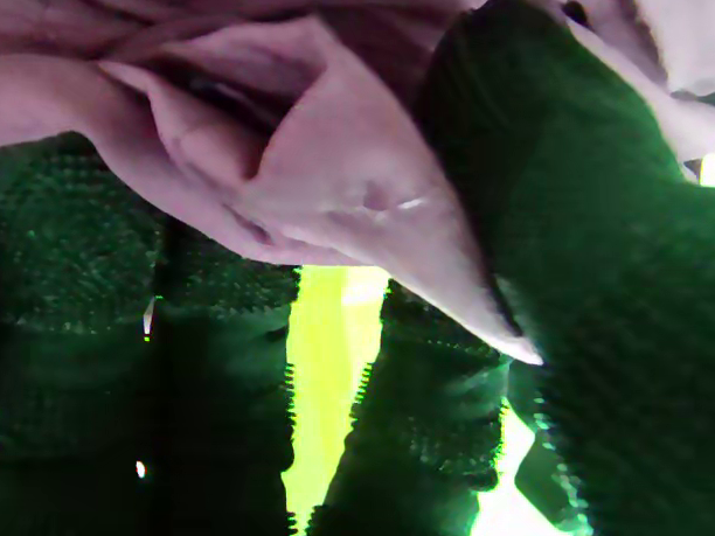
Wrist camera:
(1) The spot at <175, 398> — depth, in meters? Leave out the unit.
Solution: 0.09
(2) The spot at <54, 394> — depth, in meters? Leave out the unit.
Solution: 0.08
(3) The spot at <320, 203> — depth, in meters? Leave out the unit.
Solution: 0.07
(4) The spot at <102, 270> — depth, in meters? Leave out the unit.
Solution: 0.08
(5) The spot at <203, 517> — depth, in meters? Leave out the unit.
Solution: 0.09
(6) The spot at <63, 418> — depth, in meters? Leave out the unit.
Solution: 0.08
